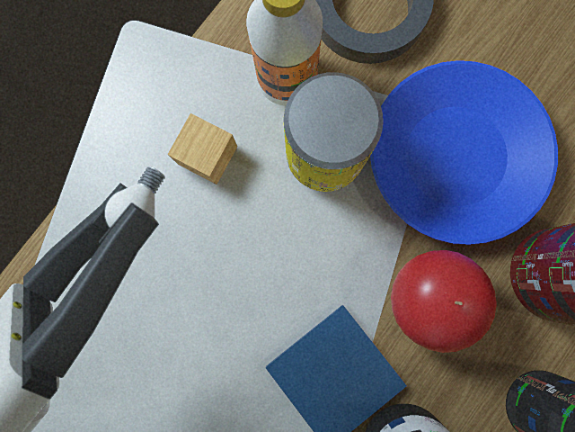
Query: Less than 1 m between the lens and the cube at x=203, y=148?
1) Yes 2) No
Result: 1) Yes
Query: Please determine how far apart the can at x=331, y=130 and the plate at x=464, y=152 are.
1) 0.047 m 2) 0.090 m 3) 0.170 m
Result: 3) 0.170 m
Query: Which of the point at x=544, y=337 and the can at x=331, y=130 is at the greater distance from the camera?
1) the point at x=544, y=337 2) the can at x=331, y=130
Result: 1) the point at x=544, y=337
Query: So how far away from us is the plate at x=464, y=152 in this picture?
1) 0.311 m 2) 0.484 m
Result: 2) 0.484 m
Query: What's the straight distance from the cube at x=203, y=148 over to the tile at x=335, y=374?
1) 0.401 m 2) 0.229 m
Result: 2) 0.229 m
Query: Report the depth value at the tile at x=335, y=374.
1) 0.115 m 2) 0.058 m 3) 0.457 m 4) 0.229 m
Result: 3) 0.457 m
